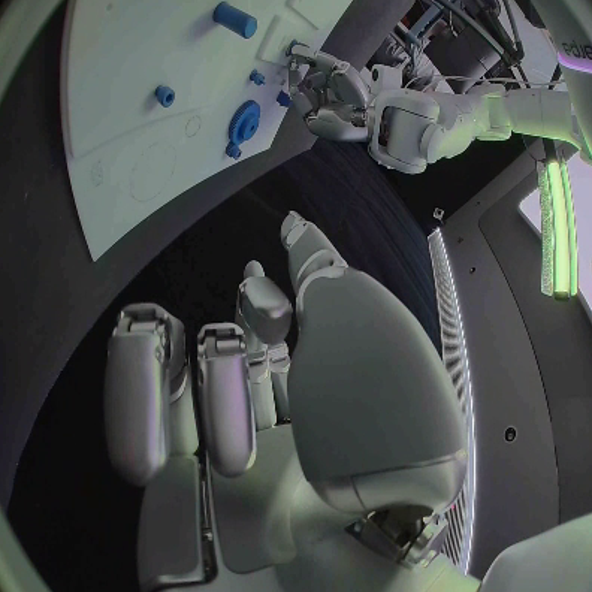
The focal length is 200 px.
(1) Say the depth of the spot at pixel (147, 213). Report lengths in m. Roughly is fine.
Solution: 0.2
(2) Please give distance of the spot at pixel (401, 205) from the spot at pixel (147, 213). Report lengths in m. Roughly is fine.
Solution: 2.9
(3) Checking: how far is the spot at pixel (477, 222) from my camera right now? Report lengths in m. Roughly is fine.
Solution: 1.8
